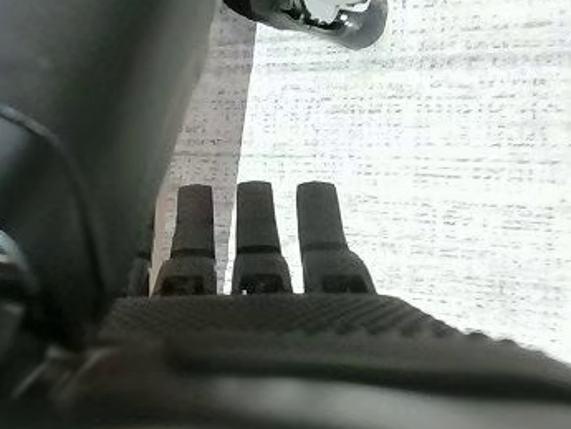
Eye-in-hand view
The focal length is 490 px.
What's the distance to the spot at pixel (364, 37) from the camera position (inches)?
23.7 inches.
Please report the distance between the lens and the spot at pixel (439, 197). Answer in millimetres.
635 millimetres.
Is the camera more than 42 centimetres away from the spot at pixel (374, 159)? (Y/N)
Y.
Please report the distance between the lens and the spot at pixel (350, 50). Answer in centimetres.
61.8 centimetres.
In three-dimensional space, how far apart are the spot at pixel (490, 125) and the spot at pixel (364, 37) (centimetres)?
17.0 centimetres.
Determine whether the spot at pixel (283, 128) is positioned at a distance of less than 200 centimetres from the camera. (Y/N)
Y.
